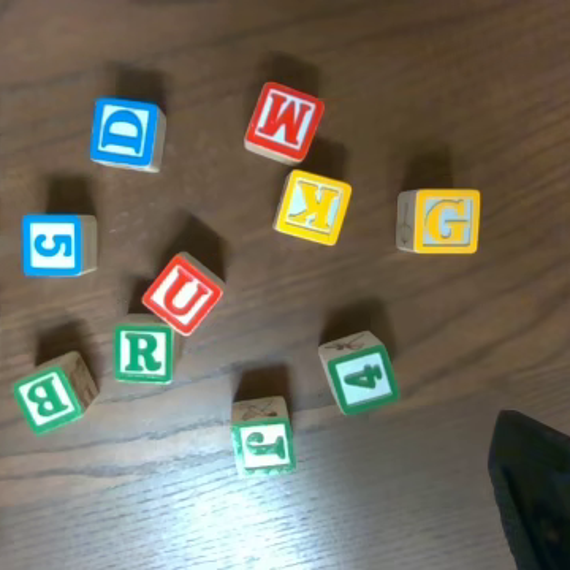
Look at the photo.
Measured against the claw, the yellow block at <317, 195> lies right.
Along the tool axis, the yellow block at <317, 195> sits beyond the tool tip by 16.9 centimeters.
